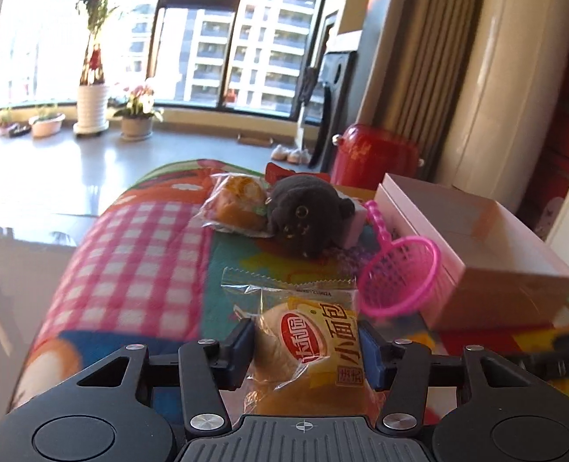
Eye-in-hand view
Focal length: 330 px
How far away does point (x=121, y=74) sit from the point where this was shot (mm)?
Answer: 2296 millimeters
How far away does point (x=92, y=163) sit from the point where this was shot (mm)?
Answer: 1759 millimeters
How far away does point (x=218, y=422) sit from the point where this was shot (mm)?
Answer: 59 millimeters
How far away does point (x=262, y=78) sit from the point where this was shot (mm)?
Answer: 2594 millimeters
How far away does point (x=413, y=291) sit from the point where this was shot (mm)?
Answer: 257 millimeters
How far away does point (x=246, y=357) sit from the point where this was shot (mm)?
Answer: 110 millimeters
